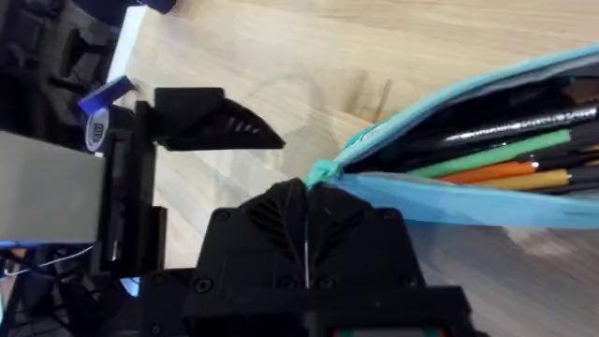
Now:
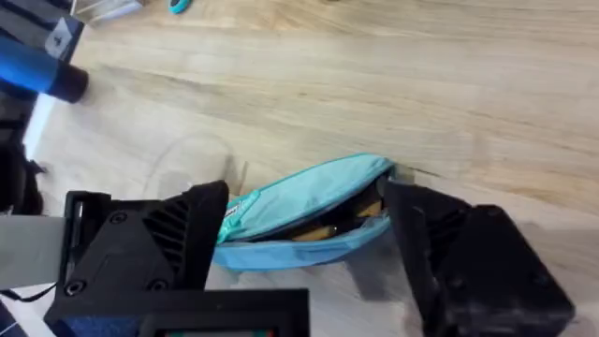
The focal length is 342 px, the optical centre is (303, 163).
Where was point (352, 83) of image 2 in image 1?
out of view
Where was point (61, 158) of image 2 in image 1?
[153, 75]
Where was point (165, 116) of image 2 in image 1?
[274, 23]
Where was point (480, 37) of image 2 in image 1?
out of view
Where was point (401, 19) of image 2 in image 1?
out of view
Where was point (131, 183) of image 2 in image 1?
hidden
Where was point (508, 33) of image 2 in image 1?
out of view
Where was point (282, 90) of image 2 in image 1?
out of view
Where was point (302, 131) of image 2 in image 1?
[485, 36]
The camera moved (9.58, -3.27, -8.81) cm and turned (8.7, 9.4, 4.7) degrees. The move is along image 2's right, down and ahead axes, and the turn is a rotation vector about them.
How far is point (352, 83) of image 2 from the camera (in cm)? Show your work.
Match in image 1: out of view, so can't triangulate
Depth ≈ 38.9 cm
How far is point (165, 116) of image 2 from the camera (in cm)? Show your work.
Match in image 1: (274, 23)
Lens distortion: small
Corrected for the turn = (274, 23) rotated by (-8.7, -9.4, -4.7) degrees = (210, 82)
Parallax in x = 210 - 165 = 45 px
Pixels from centre = 210 - 303 = -93 px
Depth = (focal length × move right - pixels from centre × move ahead) / parallax = (342 × 9.58 - (-93) × (-8.81)) / 45 = (3276.36 - 819.33) / 45 = 2457.03 / 45 = 54.6 cm
